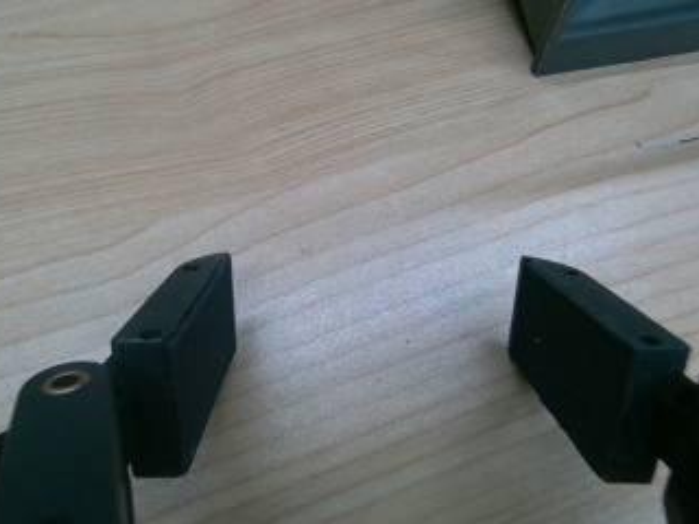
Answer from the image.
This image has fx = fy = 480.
What's the distance to the point at x=418, y=254 from the camera position? I need it in m.
Somewhere near 0.123 metres.
What's the distance to the point at x=285, y=68 from the camera position? I need it in m.
Somewhere near 0.155 metres.
What's the distance to the point at x=678, y=352 from the camera position? I need it in m.
Somewhere near 0.067 metres.
What's the distance to the point at x=505, y=298 from the camera position? I need it in m.
Somewhere near 0.118 metres.
